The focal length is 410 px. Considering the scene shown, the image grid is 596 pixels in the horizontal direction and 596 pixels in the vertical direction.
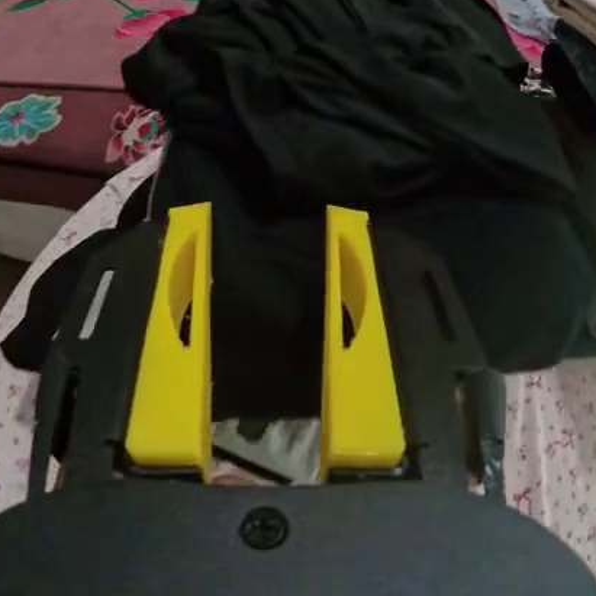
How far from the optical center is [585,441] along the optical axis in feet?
1.335

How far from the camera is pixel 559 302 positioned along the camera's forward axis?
0.196m

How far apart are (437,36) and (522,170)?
0.097 meters

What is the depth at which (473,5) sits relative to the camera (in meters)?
0.273

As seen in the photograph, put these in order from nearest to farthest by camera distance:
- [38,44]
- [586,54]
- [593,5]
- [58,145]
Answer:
1. [593,5]
2. [586,54]
3. [58,145]
4. [38,44]

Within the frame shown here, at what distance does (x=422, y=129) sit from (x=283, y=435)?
243 mm

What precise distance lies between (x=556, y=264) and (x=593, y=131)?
290 millimetres

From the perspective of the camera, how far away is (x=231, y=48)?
20.2cm

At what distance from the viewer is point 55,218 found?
2.481 ft

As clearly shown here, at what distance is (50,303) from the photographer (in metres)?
0.293

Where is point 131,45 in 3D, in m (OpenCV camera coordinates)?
(-0.392, -0.576, 0.773)

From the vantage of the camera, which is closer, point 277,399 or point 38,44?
point 277,399

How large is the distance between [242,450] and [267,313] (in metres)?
0.165

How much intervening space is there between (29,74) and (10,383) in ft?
2.380

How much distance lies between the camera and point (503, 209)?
202 millimetres

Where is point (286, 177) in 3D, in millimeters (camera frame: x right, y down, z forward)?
(-5, -58, 191)

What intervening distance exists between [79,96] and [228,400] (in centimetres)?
74.6

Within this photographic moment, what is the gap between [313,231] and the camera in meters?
0.200

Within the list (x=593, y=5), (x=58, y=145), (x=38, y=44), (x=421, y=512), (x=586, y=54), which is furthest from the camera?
(x=38, y=44)

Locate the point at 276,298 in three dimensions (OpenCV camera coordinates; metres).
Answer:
(-0.010, 0.000, 0.196)

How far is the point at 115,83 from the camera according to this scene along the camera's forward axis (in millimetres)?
697

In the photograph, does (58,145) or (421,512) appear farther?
(58,145)
